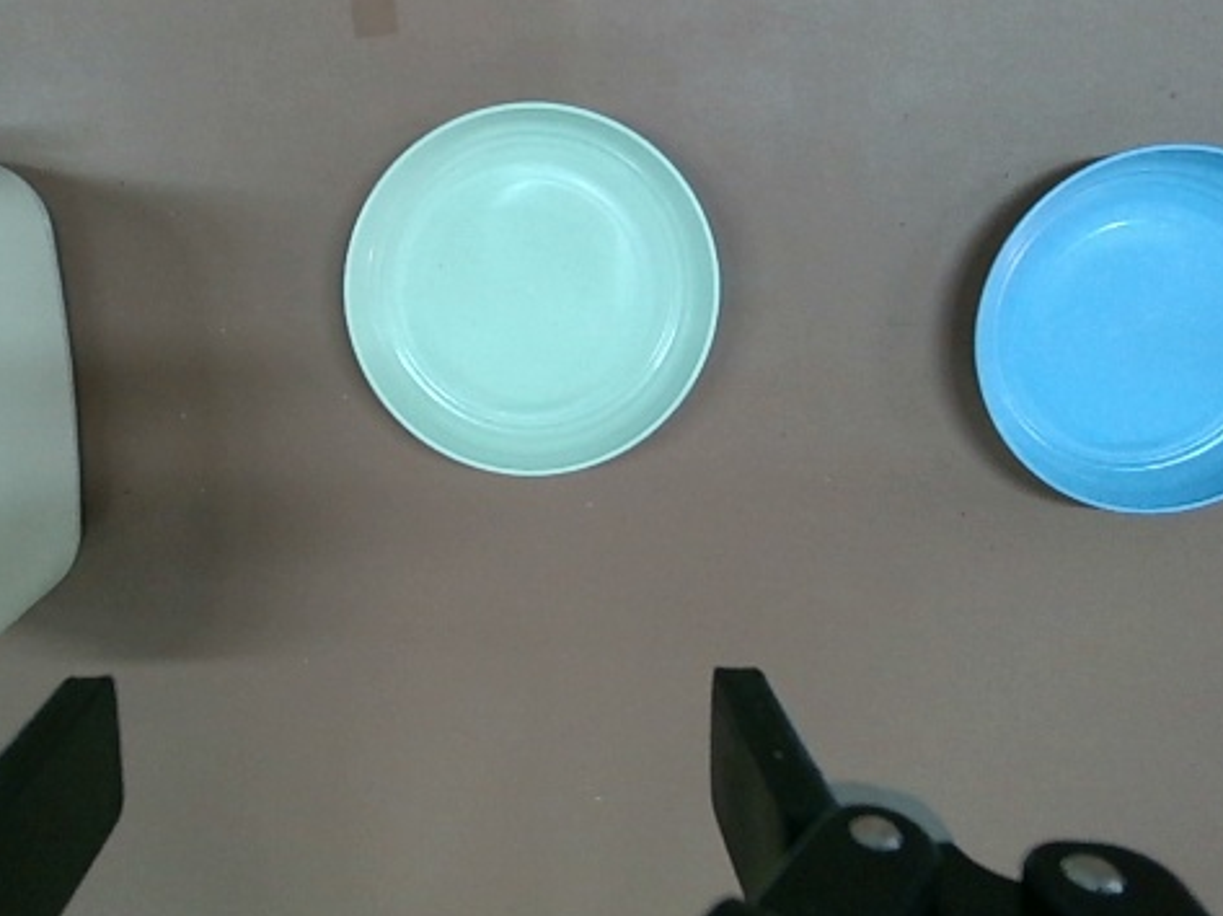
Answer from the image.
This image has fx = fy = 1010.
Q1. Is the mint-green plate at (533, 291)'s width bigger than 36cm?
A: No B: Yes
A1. A

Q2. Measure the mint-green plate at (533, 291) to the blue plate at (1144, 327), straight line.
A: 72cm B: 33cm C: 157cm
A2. B

